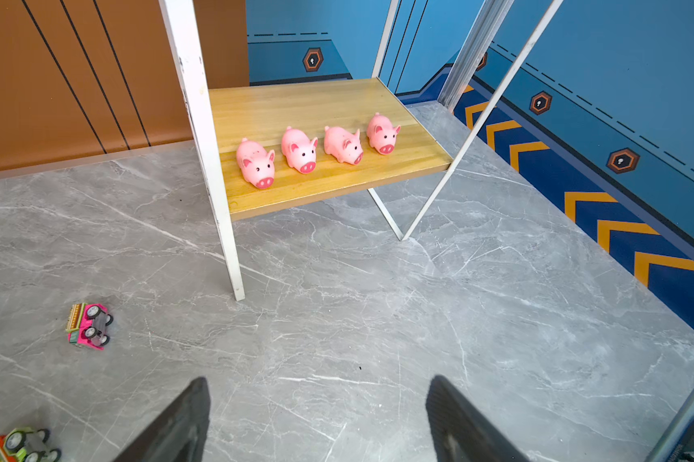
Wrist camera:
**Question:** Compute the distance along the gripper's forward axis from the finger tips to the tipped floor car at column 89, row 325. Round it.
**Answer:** 17 centimeters

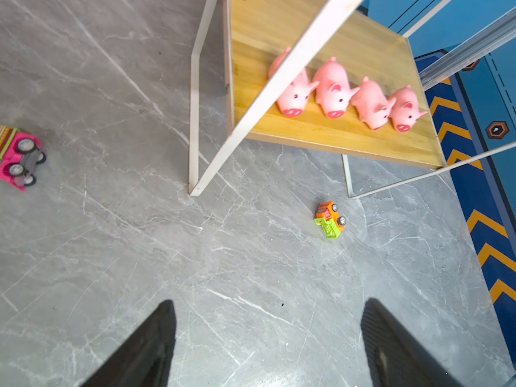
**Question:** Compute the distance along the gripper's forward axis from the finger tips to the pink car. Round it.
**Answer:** 15 centimeters

